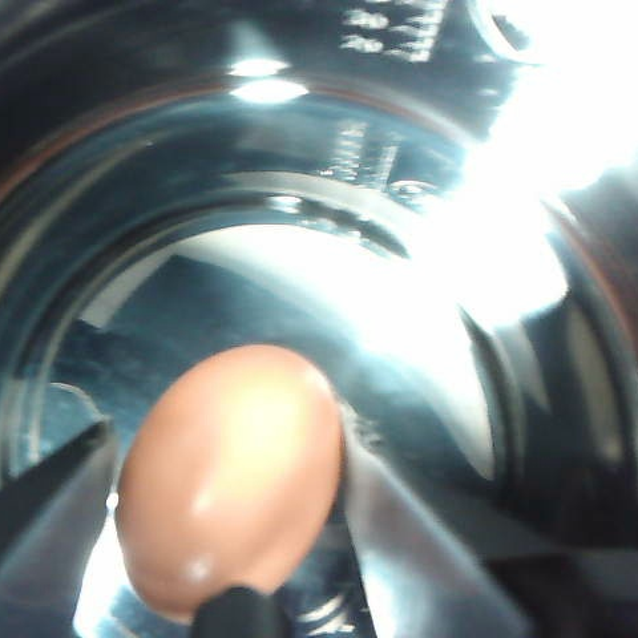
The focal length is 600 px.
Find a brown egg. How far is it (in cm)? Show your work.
Location: (227, 488)
Endpoints: (163, 613), (293, 352)
Apparent size = sqrt((293 - 163)^2 + (613 - 352)^2) = 292 px
Actual size: about 5.4 cm
Depth = focal length * actual size / apparent size = 600 * 5.4 / 292 = 11.1 cm
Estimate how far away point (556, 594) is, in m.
0.076
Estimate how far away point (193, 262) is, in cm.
18.0
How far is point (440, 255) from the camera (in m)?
0.166
